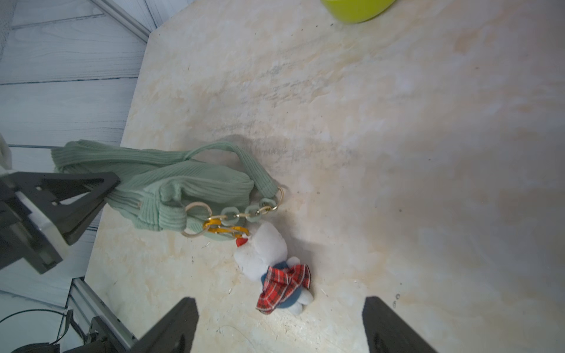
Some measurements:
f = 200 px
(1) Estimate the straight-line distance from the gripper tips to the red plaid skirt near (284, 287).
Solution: 97 millimetres
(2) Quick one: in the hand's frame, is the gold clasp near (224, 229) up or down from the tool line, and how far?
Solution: Down: 47 millimetres
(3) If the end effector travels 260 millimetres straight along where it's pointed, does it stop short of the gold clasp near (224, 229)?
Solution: No
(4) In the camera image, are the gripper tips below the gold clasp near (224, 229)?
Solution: Yes
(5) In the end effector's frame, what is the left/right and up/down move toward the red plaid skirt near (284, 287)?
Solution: Right: 3 millimetres / down: 72 millimetres
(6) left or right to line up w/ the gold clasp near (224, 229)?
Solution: Left
